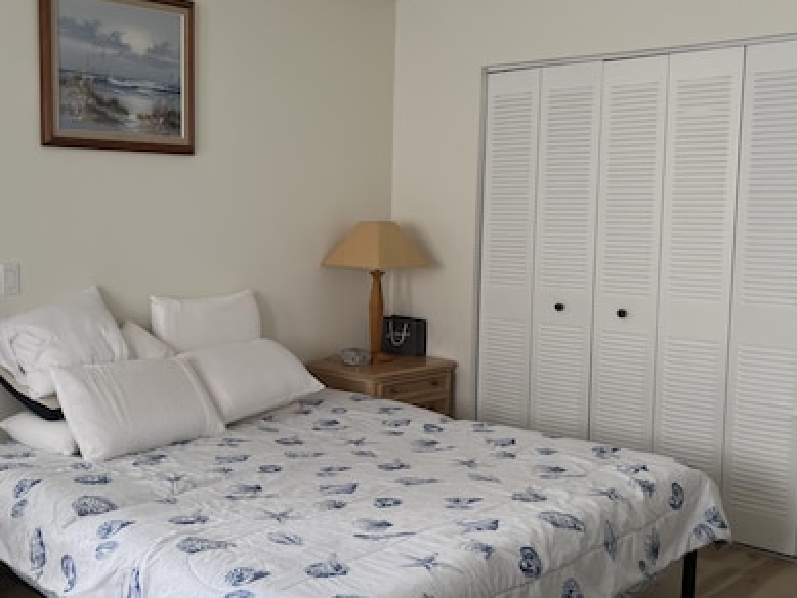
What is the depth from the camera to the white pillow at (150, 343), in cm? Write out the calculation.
Opposite edges: (123, 322), (169, 357)
True size parallel to the image plane ≈ 22.6 cm
Apparent size = √((169 - 123)² + (357 - 322)²) = 58 px
Focal length ≈ 950 px
Distance = focal length · true size / apparent size = 950 · 22.6 / 58 = 370.2 cm
